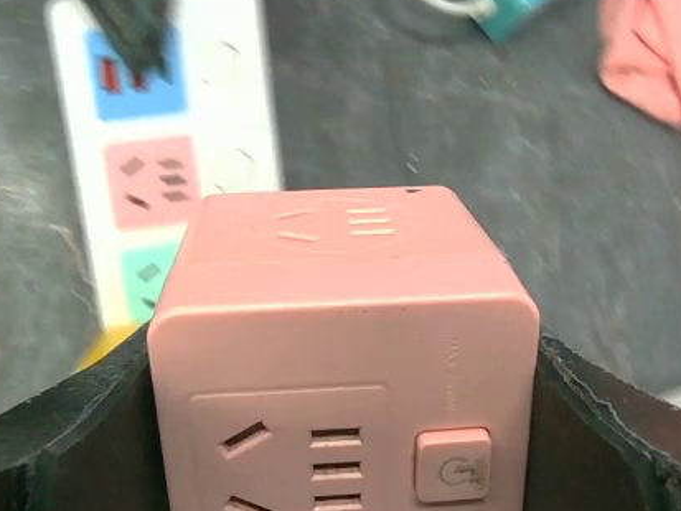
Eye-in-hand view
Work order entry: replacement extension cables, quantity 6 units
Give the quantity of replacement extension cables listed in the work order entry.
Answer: The work order lists 6 units.
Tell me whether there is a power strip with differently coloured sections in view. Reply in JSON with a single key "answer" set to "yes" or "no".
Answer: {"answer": "yes"}
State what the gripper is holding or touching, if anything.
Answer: The gripper is holding a pink cube-shaped power socket.
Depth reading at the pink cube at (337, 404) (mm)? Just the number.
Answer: 109
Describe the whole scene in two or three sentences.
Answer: A pink cube-shaped power socket with a button on its front sits between two dark gripper fingers. Behind it, a white power strip with blue, pink, green and yellow sections lies on a dark grey surface. Part of a pink cloth-like item and a teal object are visible near the top right.
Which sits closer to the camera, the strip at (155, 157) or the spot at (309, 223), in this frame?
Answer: spot at (309, 223)
